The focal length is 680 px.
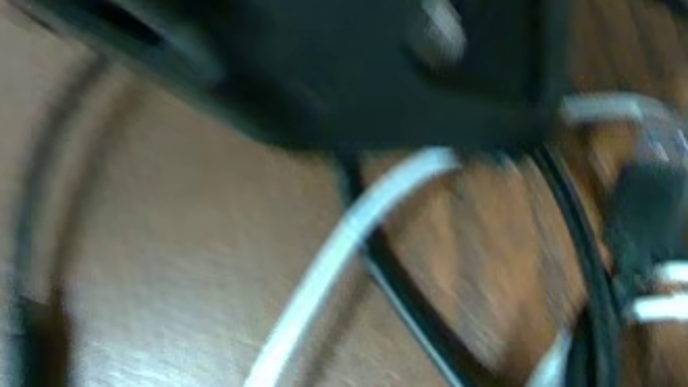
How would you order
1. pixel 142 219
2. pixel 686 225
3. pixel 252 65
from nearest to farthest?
pixel 252 65 < pixel 686 225 < pixel 142 219

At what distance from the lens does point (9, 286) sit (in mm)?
160

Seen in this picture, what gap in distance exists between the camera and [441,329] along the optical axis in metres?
0.14

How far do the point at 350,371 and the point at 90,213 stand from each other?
0.228 ft

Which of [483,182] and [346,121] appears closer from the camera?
[346,121]

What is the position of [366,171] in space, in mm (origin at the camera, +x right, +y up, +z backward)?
(6, 5, -152)

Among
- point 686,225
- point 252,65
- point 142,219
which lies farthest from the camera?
point 142,219

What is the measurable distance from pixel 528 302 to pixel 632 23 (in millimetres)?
68

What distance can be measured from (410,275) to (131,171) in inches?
2.69

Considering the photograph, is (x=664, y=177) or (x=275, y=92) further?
(x=664, y=177)

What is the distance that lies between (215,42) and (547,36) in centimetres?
6.6

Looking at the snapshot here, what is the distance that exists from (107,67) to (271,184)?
49 millimetres

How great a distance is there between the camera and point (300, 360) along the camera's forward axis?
0.478 ft

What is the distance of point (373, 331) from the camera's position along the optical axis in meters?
0.14

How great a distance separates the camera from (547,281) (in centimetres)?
14.1

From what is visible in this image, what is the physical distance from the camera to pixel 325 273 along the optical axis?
149 mm

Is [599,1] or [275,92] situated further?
[599,1]

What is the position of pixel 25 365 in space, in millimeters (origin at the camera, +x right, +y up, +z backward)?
(-69, -38, -153)

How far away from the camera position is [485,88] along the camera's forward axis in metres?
0.11

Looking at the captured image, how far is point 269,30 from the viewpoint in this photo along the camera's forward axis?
6.8cm

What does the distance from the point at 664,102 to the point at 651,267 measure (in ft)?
0.12

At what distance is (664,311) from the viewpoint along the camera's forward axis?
13.5cm

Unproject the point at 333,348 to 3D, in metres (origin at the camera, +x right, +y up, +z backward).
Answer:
(-0.002, -0.033, -0.145)
